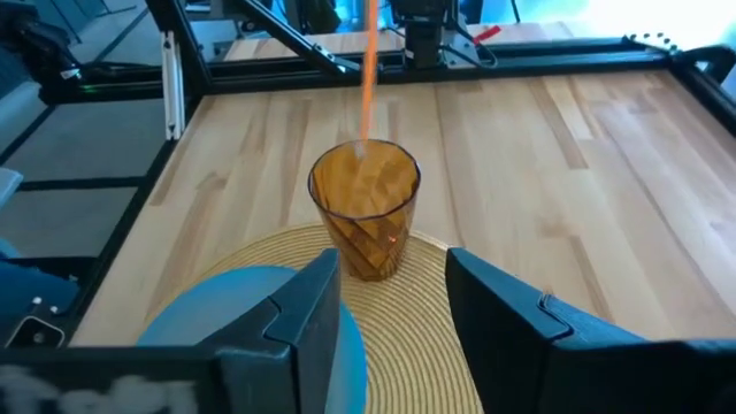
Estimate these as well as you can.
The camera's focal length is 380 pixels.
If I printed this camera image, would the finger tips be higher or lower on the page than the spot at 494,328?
higher

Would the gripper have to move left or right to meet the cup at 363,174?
left

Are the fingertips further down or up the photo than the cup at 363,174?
down

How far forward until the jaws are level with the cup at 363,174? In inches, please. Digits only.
9.1

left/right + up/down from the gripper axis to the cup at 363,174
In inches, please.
left 0.5; down 1.5

